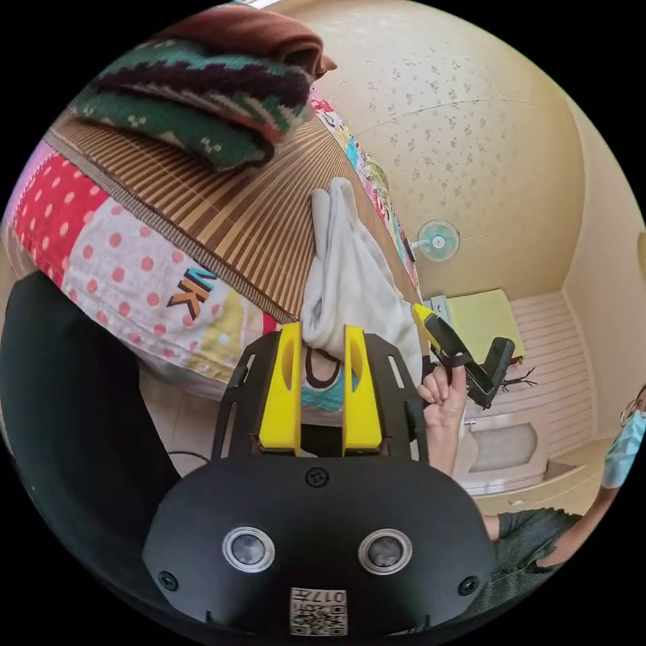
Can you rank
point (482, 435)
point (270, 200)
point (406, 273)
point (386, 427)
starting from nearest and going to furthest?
point (386, 427), point (270, 200), point (406, 273), point (482, 435)

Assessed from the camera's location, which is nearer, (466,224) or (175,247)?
(175,247)

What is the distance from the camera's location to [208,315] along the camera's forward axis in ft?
0.411

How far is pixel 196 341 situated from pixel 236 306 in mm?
42

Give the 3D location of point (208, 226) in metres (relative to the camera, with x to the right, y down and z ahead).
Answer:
(-0.095, -0.083, 0.122)

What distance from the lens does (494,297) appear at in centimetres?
203.3

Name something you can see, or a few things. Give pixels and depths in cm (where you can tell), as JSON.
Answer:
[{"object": "colourful patchwork bed sheet", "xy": [114, 262]}, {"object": "small turquoise fan", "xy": [437, 239], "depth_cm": 141.9}, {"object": "pale yellow cloth", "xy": [481, 319], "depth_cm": 204.2}]

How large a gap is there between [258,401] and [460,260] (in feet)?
8.531

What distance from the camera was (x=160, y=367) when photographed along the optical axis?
0.120m

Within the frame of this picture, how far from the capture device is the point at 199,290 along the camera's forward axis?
0.117 m

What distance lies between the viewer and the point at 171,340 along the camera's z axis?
11.2cm

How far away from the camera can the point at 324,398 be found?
0.772 ft

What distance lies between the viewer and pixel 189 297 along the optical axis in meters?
0.113

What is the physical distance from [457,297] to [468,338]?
0.669 m

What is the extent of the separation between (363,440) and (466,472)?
9.500ft

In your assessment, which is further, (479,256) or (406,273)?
(479,256)

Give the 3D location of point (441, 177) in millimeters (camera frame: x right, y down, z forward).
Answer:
(1005, -1325, 1150)

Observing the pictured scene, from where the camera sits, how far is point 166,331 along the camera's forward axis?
10.7 centimetres
